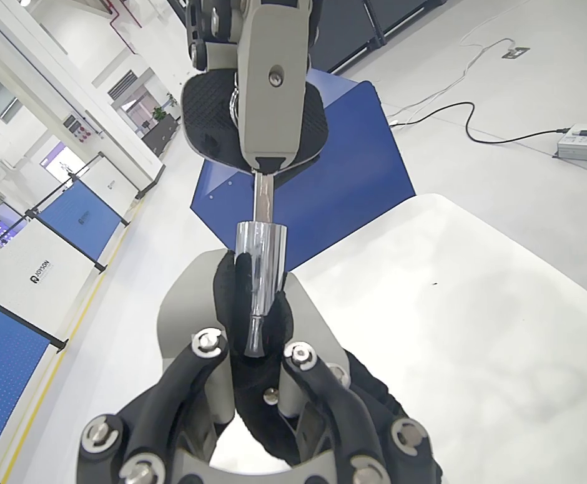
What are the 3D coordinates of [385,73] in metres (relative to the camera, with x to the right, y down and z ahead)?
(0.860, -1.578, 3.079)

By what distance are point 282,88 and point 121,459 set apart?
116 mm

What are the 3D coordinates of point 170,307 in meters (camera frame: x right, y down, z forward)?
(-0.039, 0.020, 0.090)

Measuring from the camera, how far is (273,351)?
0.340ft

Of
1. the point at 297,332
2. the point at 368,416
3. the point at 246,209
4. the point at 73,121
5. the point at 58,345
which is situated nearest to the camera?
the point at 368,416

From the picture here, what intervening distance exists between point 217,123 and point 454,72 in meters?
2.728

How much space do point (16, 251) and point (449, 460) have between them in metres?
4.206

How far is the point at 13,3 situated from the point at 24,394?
4.832 metres

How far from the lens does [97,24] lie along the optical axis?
5391 millimetres

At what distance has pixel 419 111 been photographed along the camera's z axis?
7.178 feet

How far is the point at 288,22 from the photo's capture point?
3.95 inches

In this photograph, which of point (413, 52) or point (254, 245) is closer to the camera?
point (254, 245)

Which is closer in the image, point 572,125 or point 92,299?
point 572,125

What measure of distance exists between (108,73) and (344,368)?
25.092 ft

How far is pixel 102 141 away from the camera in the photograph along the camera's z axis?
540.7 centimetres

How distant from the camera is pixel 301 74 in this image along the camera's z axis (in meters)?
0.108

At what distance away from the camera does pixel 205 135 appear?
119mm

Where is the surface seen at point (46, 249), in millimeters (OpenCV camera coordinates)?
(-3029, 63, 3299)

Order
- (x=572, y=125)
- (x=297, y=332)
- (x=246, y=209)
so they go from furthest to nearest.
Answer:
(x=572, y=125), (x=246, y=209), (x=297, y=332)

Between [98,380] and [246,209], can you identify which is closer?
[246,209]

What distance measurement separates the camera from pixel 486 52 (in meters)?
2.256

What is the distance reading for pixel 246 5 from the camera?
99 millimetres
